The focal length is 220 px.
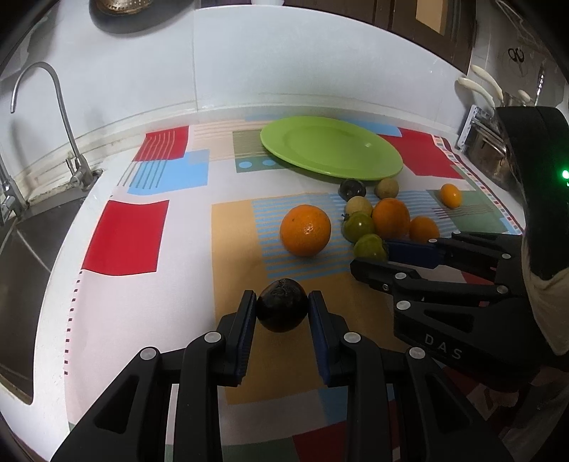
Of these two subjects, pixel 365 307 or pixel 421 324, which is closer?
pixel 421 324

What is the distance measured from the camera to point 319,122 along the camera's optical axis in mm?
357

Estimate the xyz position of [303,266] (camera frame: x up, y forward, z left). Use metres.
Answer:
(-0.020, 0.172, -0.017)

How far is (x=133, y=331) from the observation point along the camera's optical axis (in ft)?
0.404

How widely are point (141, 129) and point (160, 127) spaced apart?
0.135 feet

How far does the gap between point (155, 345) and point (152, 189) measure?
0.188m

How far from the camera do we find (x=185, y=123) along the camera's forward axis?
0.325 m

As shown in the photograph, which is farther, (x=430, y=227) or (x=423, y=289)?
(x=430, y=227)

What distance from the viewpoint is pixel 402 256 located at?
15.6cm

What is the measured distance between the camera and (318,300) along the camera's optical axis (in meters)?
0.107

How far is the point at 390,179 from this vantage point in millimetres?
228

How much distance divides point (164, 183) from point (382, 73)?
46.2 cm

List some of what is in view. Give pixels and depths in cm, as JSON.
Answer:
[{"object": "dark round fruit", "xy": [282, 310], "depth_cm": 10.4}]

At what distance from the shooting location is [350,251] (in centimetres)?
18.6

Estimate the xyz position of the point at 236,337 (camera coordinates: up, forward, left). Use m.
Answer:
(-0.037, 0.078, 0.018)

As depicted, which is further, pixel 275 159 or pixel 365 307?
pixel 275 159

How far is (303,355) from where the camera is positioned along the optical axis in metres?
0.127
